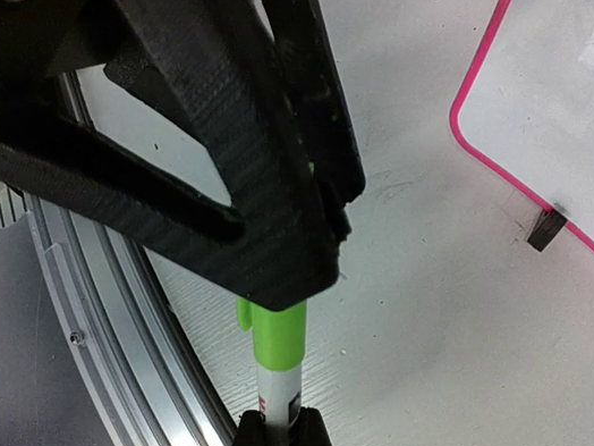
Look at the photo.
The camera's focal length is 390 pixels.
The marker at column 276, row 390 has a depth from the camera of seventy-seven millimetres.
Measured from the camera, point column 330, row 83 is eighty-two millimetres away.
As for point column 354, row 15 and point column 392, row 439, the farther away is point column 354, row 15.
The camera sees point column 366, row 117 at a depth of two hundred eighty-nine millimetres.
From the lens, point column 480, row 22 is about two hundred ninety-two millimetres away.
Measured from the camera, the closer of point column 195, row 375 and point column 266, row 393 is point column 266, row 393.
